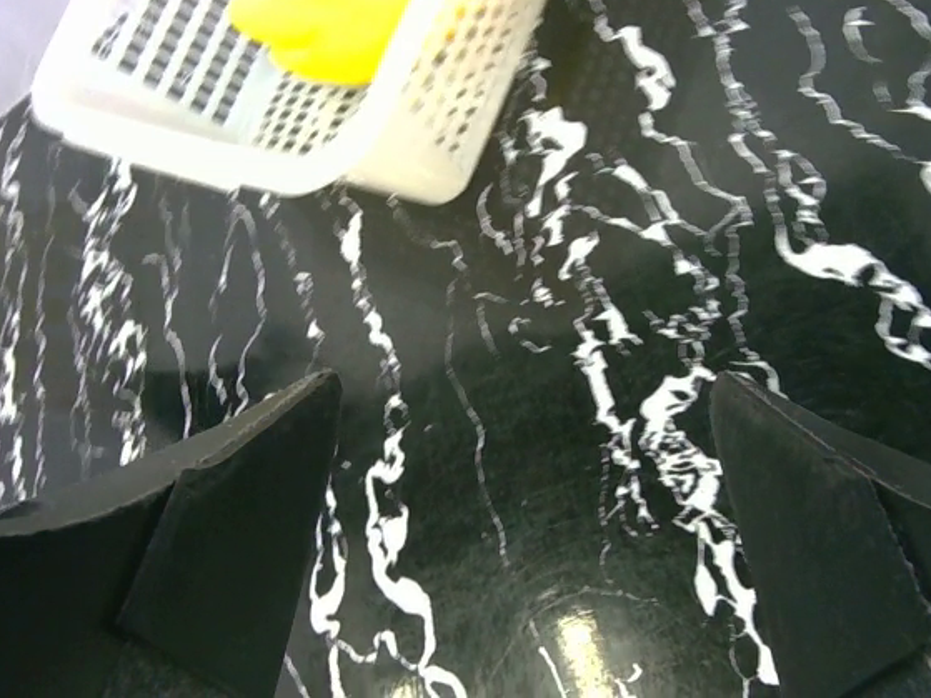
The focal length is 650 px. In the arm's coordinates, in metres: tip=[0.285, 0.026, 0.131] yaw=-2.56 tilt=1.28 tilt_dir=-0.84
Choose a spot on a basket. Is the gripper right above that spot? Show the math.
Basket: at (442, 115)
Where the gripper would land: (671, 455)
Gap right in the picture ≈ -0.070 m
Gap up in the picture ≈ 0.139 m
Picture right, in the arm's axes = (cos(yaw), sin(yaw)) = (cos(-2.56), sin(-2.56)) = (-0.836, -0.549)
Picture up, in the arm's axes = (-sin(yaw), cos(yaw)) = (0.549, -0.836)
Move = gap right × picture right + gap up × picture up = -0.070 × (-0.836, -0.549) + 0.139 × (0.549, -0.836) = (0.135, -0.078) m
New position = tip + move = (0.285, 0.026) + (0.135, -0.078) = (0.420, -0.052) m
Distance to move = √(0.135² + (-0.078)²) = 0.156 m
Lined up (within 0.02 m)? 0.156 ≥ 0.02, so no
